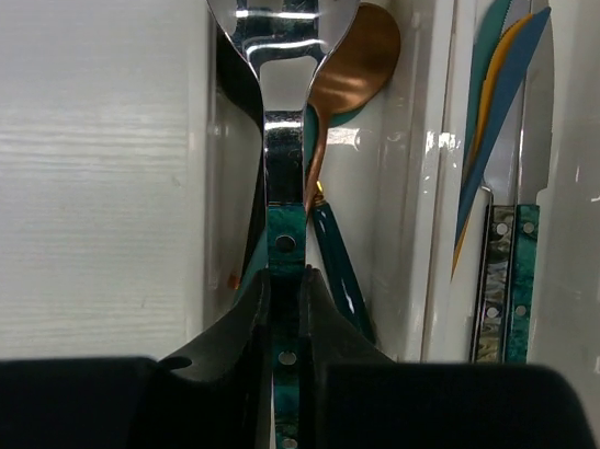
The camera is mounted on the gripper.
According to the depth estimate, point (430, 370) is 1.3 inches from the camera.
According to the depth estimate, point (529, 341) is 9.9 inches from the camera.
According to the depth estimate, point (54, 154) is 8.4 inches from the camera.
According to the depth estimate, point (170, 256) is 8.9 inches from the camera.
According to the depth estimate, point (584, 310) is 8.5 inches from the camera.
